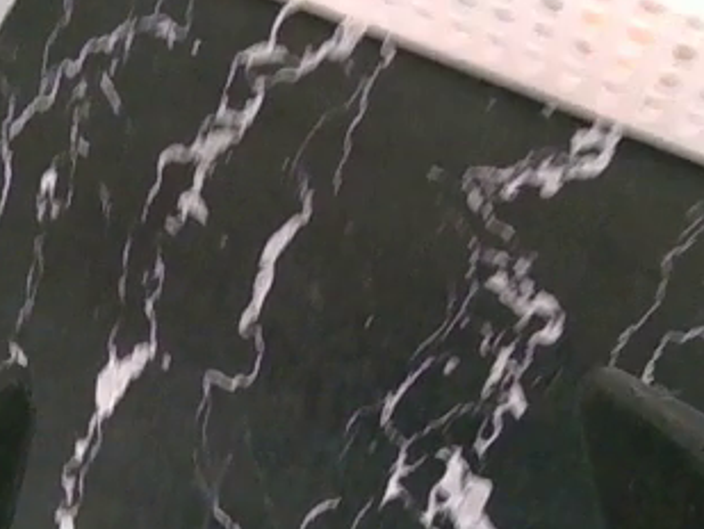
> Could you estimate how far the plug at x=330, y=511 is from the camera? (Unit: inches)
no plug in this image
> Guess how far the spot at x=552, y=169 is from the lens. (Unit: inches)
13.3 inches
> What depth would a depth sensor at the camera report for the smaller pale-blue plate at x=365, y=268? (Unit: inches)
can't see any smaller pale-blue plate
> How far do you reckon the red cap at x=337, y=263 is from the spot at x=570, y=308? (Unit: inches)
not visible
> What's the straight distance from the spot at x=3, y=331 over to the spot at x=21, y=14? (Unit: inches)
5.5 inches
